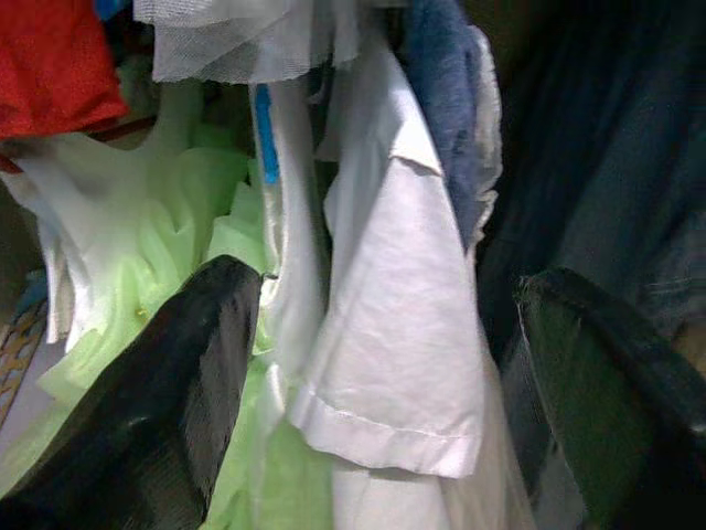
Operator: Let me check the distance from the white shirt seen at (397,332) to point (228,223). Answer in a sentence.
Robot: Point (228,223) lies at a distance from the white shirt seen at (397,332) of about 0.171 m.
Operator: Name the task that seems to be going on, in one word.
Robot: Grasping
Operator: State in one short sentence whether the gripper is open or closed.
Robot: The gripper is open.
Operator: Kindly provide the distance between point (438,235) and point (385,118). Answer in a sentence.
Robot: distance from point (438,235) to point (385,118) is roughly 0.052 m
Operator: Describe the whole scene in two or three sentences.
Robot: Various garments and fabrics hang close together, including white cloth in the middle, sheer pale green material on the left and dark blue fabric on the right. A bit of red fabric shows in the upper left corner. Two dark gripper fingers reach in from the lower left and right, on either side of the white cloth.
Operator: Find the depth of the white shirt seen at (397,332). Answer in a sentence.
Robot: Judging by eye, the white shirt seen at (397,332) is 0.188 m from the camera.
